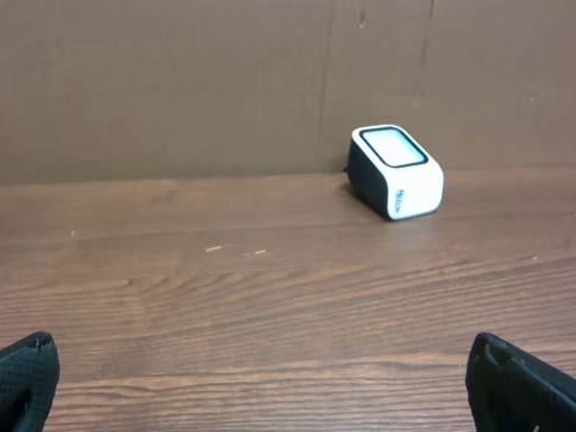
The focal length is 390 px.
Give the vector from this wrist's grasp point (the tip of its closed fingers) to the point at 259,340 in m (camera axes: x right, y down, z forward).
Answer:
(-0.016, 0.071, 0.234)

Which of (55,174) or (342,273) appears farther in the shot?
(55,174)

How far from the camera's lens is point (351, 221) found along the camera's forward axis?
0.515 metres

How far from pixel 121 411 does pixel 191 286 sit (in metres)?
0.140

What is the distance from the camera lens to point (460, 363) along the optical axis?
0.288ft

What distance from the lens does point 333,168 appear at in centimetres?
66.2

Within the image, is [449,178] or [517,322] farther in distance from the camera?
[449,178]

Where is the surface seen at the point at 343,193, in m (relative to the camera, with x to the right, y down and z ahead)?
(0.081, -0.033, 0.588)

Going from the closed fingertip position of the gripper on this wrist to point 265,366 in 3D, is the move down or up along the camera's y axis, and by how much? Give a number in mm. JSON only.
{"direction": "down", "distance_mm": 84}

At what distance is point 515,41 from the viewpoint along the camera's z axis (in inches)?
24.06

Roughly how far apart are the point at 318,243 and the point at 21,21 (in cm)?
49.4

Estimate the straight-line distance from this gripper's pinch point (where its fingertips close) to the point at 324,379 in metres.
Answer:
0.225

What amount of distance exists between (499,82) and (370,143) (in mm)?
269

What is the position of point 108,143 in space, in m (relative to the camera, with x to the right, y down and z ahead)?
(-0.280, -0.113, 0.586)

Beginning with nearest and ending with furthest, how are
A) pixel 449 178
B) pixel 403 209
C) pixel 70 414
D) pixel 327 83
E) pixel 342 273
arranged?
1. pixel 70 414
2. pixel 342 273
3. pixel 403 209
4. pixel 327 83
5. pixel 449 178

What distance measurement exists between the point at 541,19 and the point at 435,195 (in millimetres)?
330

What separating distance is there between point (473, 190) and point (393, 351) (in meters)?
0.379

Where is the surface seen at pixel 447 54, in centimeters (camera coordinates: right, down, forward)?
(23.7, -24.2, 60.3)

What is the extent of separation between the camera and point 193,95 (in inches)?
22.52

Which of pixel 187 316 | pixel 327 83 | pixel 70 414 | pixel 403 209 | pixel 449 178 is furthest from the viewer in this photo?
pixel 449 178

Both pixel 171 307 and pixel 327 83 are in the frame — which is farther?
pixel 327 83

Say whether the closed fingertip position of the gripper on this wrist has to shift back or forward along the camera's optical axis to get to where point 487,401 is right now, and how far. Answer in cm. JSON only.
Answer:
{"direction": "back", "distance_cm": 1.7}

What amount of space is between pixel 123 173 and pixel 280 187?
256 mm

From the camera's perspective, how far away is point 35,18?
49.7 cm

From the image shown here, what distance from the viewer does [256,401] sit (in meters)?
0.277

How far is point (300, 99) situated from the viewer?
1.966 ft

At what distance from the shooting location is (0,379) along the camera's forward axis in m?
0.064
